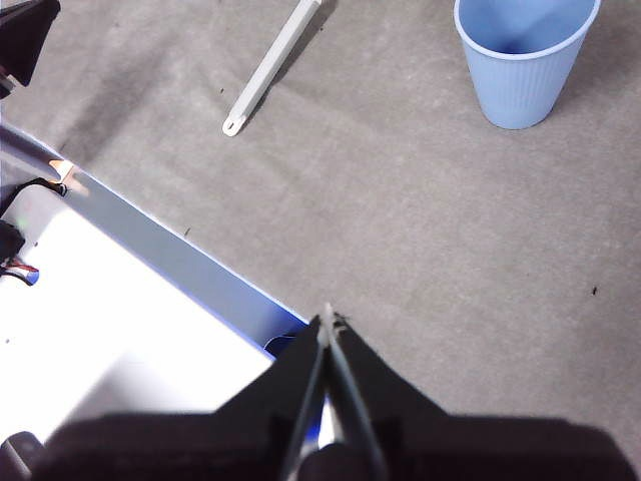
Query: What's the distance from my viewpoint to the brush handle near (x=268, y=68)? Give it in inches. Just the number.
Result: 17.9
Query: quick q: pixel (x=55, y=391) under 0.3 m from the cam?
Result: nope
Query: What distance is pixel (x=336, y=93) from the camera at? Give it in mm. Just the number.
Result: 436
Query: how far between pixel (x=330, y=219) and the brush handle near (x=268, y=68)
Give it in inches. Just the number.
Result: 6.8
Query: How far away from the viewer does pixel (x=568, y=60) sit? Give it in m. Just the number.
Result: 0.280
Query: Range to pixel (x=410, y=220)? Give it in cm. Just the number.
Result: 37.7
